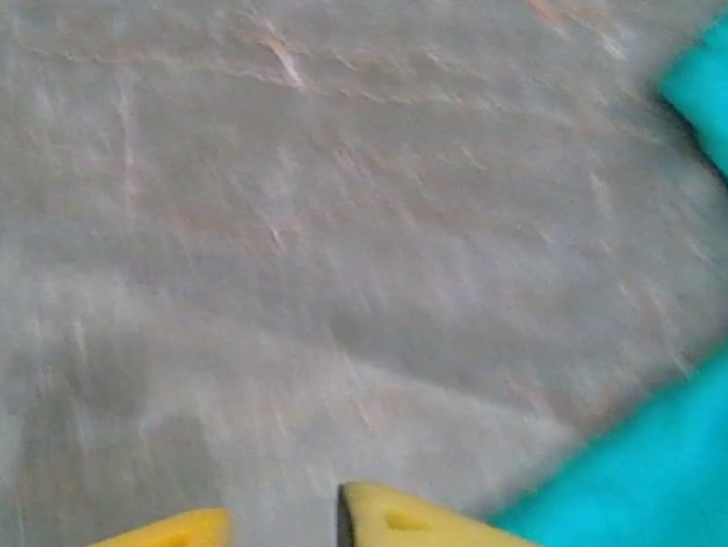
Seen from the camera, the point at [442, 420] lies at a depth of 187mm.
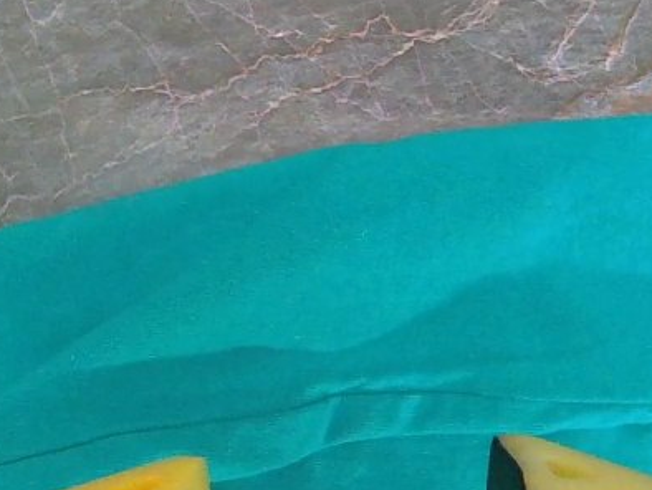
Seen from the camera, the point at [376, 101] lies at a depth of 155mm.
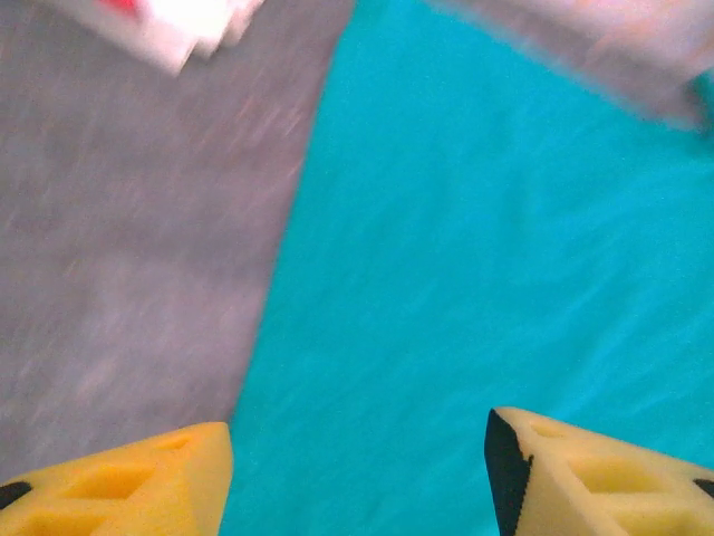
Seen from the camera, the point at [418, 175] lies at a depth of 310mm.
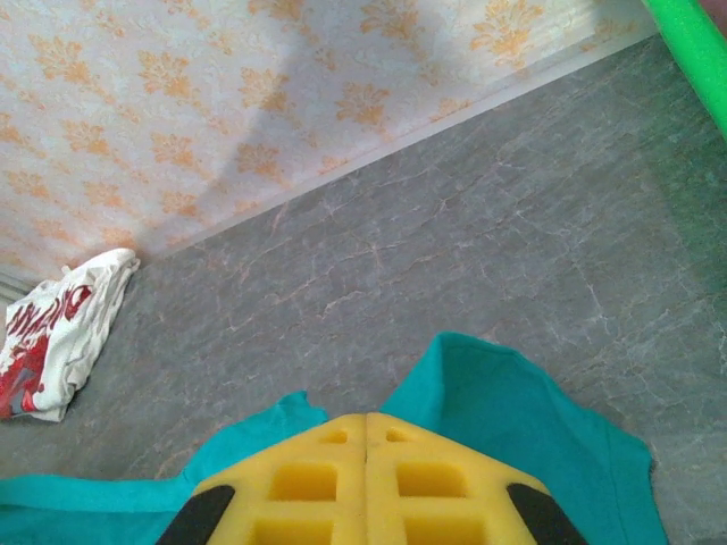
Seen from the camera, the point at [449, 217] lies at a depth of 346mm.
